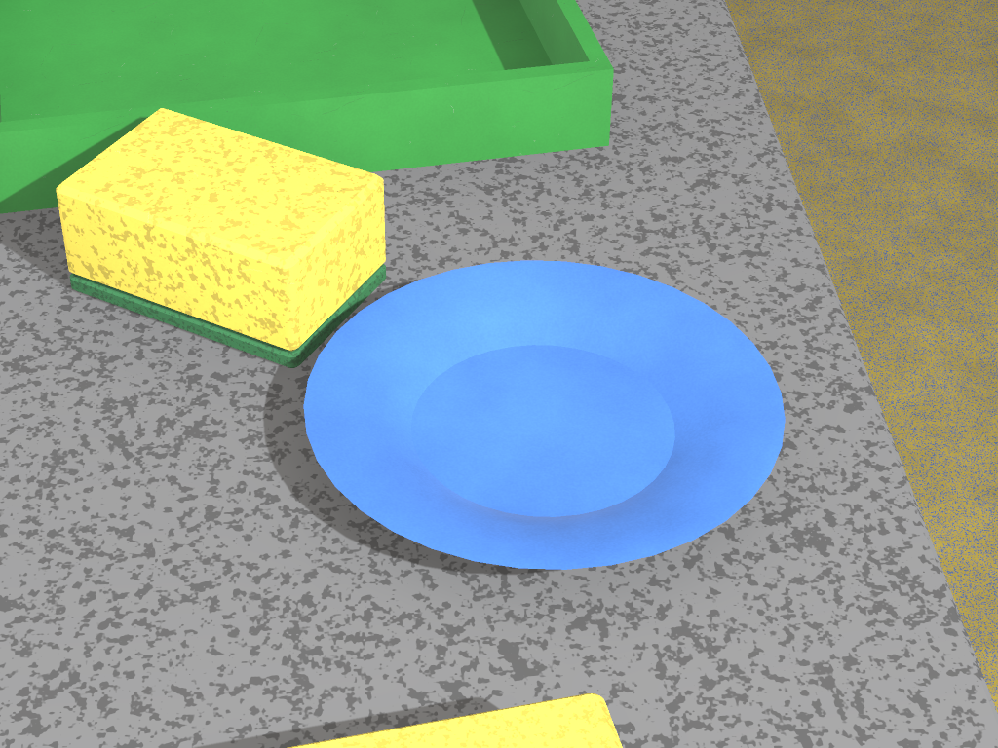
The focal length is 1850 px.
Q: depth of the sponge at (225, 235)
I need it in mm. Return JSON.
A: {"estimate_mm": 558}
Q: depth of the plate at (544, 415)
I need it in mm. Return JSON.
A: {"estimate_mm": 552}
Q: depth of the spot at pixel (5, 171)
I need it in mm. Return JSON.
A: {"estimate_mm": 627}
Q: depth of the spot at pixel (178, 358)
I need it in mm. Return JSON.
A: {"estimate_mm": 576}
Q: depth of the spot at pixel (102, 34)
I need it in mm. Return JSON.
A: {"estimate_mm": 730}
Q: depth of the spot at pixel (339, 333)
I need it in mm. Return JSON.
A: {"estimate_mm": 564}
